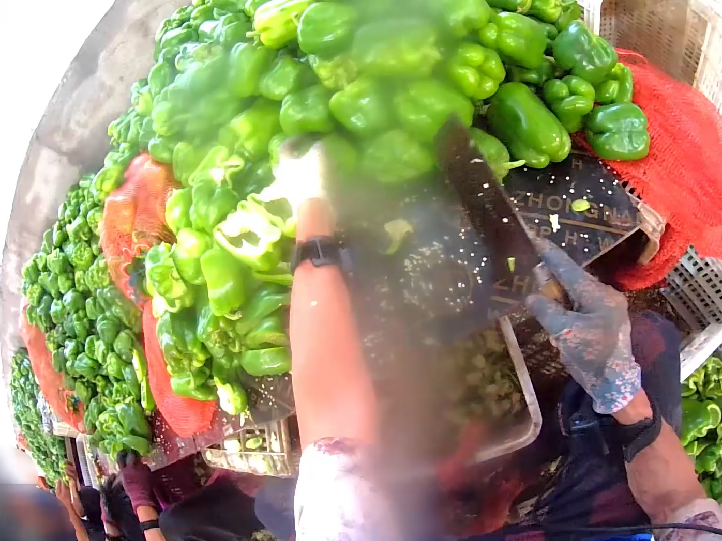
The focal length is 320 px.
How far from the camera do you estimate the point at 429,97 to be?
0.360 meters

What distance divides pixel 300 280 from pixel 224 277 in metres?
0.195

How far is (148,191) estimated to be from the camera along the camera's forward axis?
615mm

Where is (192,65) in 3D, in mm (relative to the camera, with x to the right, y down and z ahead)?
(-329, -376, 442)

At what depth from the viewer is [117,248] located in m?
0.600

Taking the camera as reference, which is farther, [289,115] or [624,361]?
[289,115]

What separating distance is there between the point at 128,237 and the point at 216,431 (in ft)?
1.531

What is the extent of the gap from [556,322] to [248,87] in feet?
1.753

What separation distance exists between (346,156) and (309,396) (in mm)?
356

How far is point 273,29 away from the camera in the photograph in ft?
1.227

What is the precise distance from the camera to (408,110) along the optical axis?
375 millimetres

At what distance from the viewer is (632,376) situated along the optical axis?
17.6cm

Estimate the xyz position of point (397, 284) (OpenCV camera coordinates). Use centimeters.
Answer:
(5.0, 1.9, 43.3)

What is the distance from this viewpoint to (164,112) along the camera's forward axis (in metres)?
0.539

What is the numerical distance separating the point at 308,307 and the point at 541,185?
35.1cm

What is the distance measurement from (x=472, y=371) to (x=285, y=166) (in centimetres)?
52.9

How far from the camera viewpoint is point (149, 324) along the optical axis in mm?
605

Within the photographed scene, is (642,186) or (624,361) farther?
(642,186)

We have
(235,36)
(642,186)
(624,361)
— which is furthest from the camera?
(235,36)

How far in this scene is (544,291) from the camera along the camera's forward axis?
0.779 feet

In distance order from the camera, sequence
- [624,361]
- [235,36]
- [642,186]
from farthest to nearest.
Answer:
1. [235,36]
2. [642,186]
3. [624,361]

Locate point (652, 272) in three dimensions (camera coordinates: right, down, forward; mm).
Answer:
(472, 5, 357)

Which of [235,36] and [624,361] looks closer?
[624,361]
